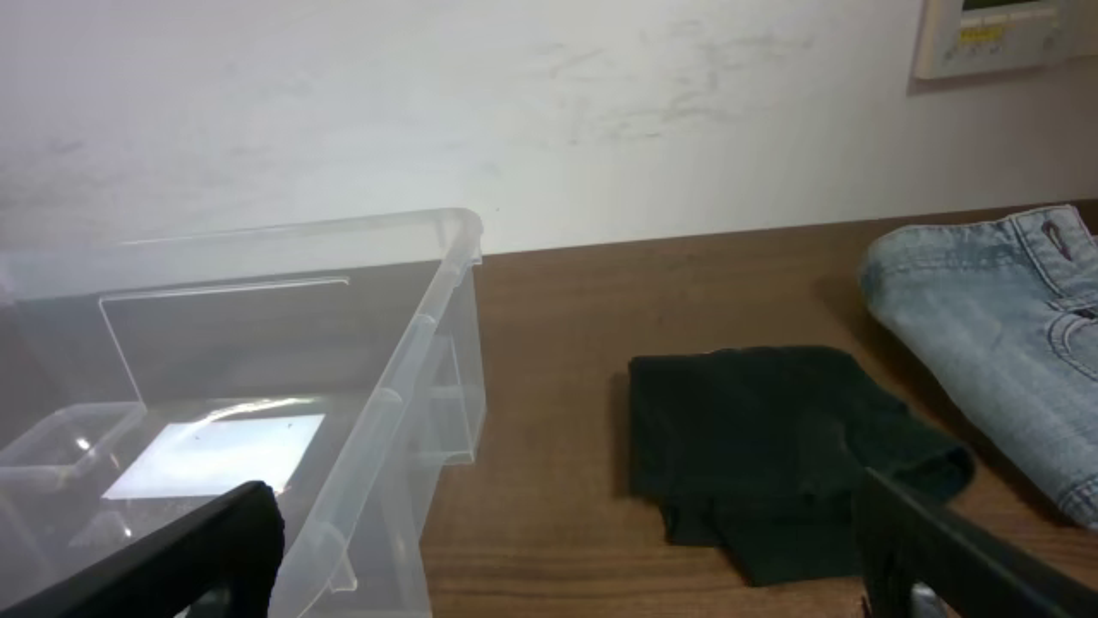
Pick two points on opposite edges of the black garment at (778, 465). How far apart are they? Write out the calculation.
Actual span ≈ 17.1 cm
Opposite edges: (631, 471), (969, 458)
Span in the image = √((969 - 631)² + (471 - 458)²) = 338 px
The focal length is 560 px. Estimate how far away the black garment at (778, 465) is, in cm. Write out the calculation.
Depth = focal length × actual span / span in the image = 560 × 17.1 / 338 = 28.3 cm
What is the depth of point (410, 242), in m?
0.360
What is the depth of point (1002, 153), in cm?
57.1
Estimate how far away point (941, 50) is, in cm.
52.9
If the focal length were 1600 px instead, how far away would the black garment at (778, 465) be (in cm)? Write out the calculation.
Depth = focal length × actual span / span in the image = 1600 × 17.1 / 338 = 80.9 cm
